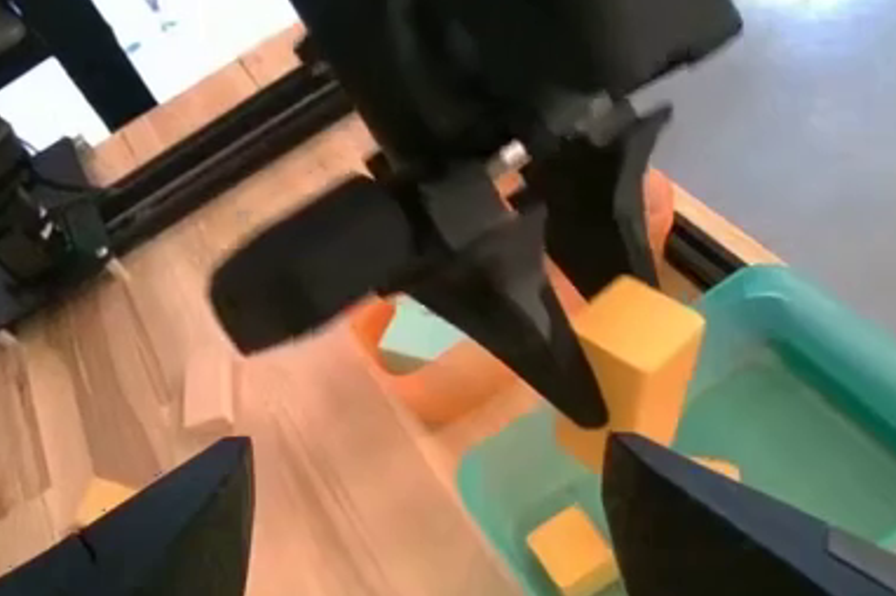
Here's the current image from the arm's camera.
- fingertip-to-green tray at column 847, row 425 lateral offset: 22.3 centimetres to the right
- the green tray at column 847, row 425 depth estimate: 36.7 centimetres
